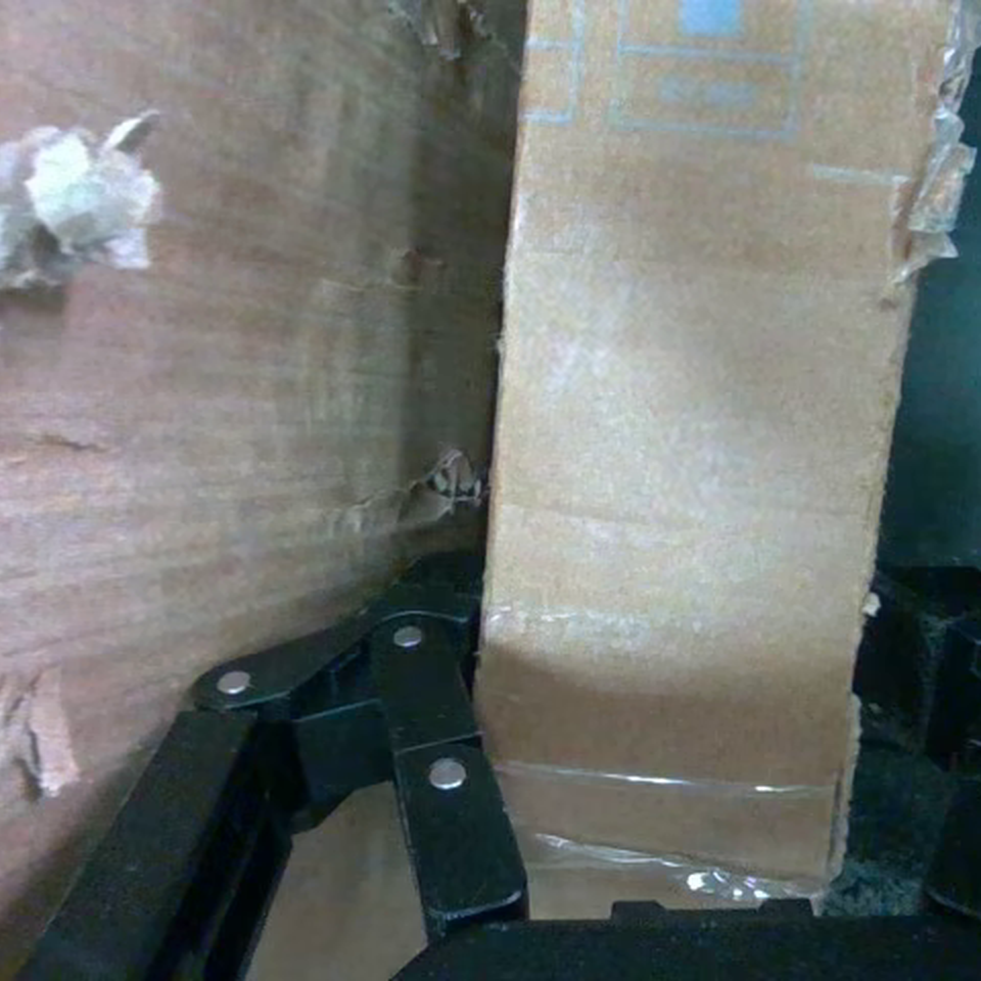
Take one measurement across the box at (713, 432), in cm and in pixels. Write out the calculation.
Real size ≈ 5.3 cm
Edge pixels: (497, 403), (888, 457)
Size in the image = √((888 − 497)² + (457 − 403)²) = 395 px
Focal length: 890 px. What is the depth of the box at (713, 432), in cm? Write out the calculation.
Distance = focal length × real size / size in the image = 890 × 5.3 / 395 = 11.9 cm
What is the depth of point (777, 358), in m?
0.117
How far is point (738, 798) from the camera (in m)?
0.125
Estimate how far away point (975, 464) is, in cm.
26.4
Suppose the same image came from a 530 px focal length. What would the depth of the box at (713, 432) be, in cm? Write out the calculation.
Distance = focal length × real size / size in the image = 530 × 5.3 / 395 = 7.1 cm
